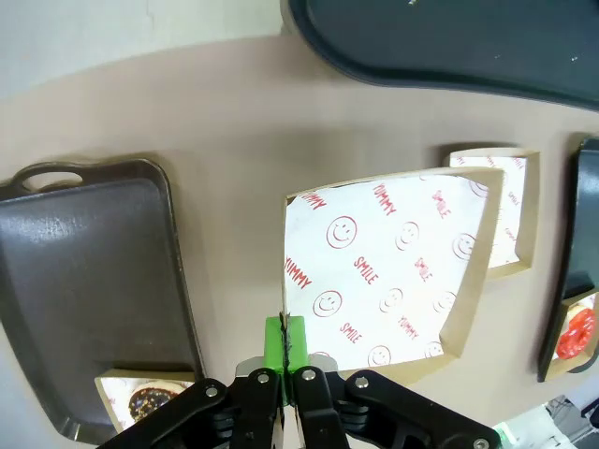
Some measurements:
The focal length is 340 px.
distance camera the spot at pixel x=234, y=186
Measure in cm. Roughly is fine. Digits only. 32
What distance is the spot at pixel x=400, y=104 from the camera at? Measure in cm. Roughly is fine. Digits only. 32
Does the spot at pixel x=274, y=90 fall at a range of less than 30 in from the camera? Yes.
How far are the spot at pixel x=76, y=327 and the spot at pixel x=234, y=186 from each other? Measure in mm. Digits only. 264
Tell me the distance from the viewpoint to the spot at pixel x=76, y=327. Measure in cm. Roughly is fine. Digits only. 34
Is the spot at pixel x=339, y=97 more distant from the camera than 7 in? Yes.
